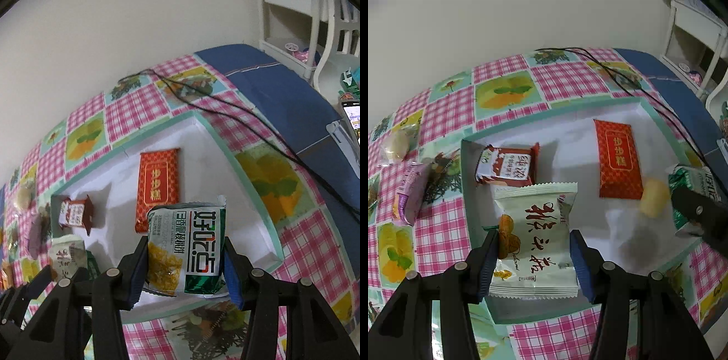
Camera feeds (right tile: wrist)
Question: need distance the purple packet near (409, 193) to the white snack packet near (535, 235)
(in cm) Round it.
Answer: Around 19 cm.

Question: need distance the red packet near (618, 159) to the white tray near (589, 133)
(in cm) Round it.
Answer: Around 6 cm.

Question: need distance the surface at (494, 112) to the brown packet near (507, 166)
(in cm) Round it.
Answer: Around 13 cm.

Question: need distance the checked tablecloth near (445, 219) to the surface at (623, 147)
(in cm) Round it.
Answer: Around 26 cm.

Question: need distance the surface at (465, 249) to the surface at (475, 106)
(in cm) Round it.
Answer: Around 24 cm.

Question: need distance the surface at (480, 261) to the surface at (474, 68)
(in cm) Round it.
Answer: Around 43 cm.

